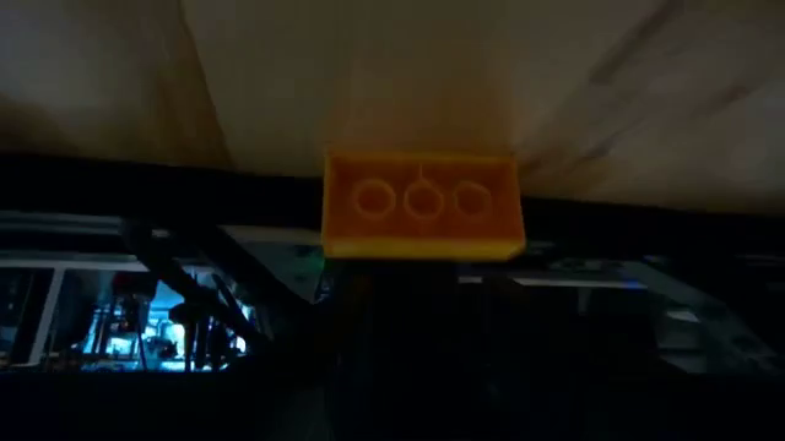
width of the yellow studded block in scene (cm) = 4
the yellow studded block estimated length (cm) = 6
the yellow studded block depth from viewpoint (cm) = 12
